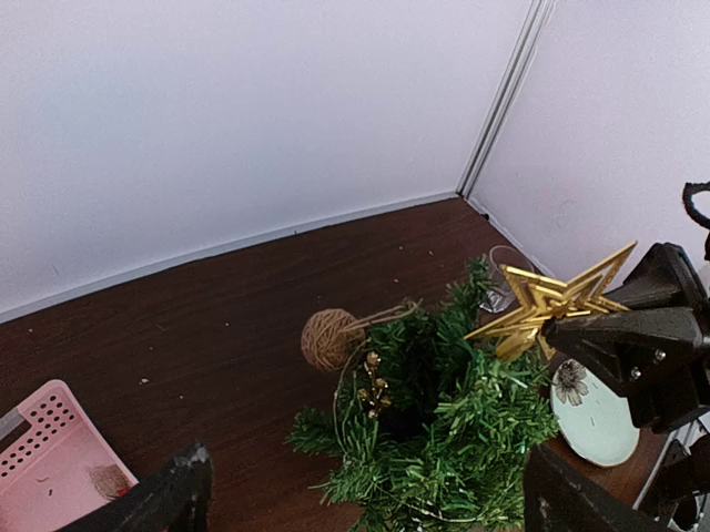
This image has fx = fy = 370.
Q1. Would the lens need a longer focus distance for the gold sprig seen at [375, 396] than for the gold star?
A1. yes

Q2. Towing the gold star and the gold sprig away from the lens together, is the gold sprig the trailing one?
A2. no

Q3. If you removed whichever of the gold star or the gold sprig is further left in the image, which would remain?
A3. the gold star

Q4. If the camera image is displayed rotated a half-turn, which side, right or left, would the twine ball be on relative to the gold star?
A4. right

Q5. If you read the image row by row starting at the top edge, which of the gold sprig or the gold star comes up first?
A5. the gold star

